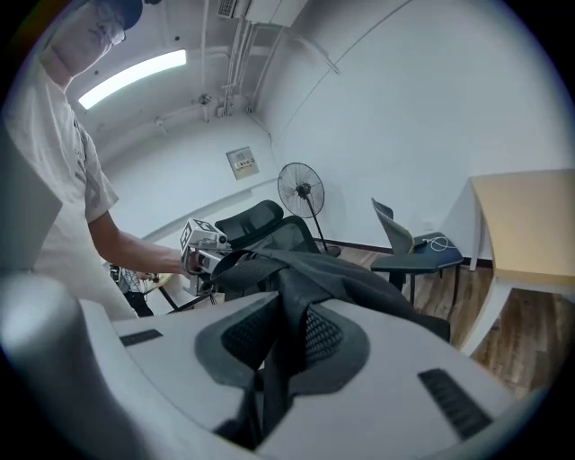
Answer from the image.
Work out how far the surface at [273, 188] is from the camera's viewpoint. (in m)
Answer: The depth is 2.59 metres.
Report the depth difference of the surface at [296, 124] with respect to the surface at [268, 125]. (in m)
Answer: Roughly -0.57 metres.
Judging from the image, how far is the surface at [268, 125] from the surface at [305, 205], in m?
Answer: That's roughly 1.83 metres.
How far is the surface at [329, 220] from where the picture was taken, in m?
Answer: Roughly 2.15 metres from the viewpoint.
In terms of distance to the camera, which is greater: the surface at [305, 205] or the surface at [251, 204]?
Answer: The surface at [251, 204] is deeper.
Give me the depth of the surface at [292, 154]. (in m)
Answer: 2.14 metres from the camera.
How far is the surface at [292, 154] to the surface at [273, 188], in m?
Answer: It comes to 0.75 metres.
